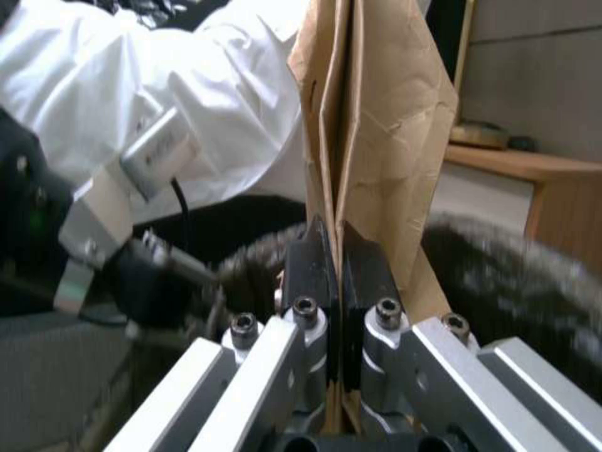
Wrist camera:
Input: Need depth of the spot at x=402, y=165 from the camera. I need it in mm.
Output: approx. 155 millimeters
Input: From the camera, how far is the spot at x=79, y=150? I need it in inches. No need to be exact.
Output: approx. 16 inches
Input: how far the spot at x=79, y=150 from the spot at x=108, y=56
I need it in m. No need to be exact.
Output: approx. 0.11 meters
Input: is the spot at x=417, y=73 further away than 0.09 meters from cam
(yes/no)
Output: yes
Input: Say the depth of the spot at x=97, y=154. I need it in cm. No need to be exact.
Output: approx. 43 centimeters
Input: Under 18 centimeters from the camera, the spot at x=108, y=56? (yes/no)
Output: no
